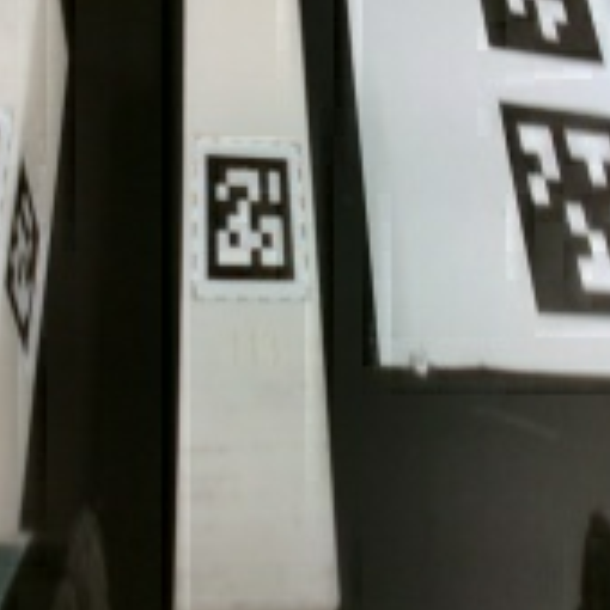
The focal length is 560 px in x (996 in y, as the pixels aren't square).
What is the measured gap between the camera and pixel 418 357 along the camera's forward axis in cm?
16.3

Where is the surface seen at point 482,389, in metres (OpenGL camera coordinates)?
(0.051, -0.014, -0.163)

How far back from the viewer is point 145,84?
0.175 meters

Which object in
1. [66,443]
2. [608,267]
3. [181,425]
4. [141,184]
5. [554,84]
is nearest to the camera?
[181,425]

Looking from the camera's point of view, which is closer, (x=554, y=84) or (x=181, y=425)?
(x=181, y=425)

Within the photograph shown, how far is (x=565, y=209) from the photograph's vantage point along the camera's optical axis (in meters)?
0.189

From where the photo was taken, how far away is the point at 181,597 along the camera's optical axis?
103 millimetres

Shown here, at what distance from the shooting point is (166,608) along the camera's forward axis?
5.18 inches

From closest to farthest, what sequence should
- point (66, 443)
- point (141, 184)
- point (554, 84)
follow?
point (66, 443) < point (141, 184) < point (554, 84)

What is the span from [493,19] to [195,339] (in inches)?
5.78

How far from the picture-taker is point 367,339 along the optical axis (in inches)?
6.36

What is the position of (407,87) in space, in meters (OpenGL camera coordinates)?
(0.035, 0.042, -0.194)

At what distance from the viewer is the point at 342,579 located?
140mm

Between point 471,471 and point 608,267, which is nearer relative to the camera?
point 471,471

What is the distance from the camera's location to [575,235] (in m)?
0.187

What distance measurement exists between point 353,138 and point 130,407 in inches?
3.32

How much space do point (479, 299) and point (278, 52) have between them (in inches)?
2.92

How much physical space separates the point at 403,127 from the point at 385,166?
13mm

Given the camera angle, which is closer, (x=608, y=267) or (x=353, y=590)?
(x=353, y=590)

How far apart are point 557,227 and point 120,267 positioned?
0.451ft

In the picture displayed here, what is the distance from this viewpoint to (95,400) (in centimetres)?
14.3

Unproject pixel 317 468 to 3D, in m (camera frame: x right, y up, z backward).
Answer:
(0.003, -0.018, -0.114)

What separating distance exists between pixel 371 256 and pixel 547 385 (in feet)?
0.183
